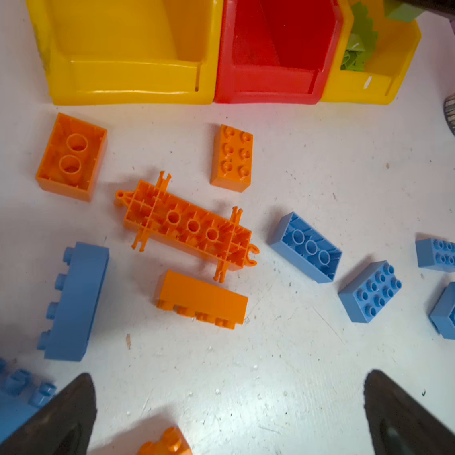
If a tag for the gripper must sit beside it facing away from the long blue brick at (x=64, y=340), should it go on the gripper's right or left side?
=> Right
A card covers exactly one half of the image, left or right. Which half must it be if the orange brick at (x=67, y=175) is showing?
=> Right
